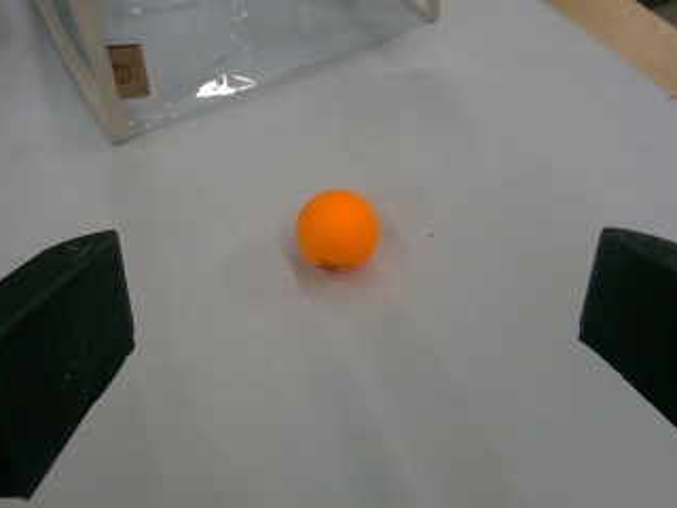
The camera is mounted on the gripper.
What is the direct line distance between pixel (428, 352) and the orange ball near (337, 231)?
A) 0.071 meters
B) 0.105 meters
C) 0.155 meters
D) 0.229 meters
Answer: A)
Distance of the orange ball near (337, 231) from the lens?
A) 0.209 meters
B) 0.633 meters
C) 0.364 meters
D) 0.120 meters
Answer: A)
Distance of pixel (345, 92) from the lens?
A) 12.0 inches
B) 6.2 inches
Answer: A)
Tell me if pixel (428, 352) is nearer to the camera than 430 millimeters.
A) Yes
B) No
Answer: A)
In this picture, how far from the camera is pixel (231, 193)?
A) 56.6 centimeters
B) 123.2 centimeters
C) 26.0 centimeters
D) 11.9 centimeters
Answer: C)
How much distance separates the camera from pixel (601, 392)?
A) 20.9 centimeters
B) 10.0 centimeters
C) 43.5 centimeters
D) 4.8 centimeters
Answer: A)
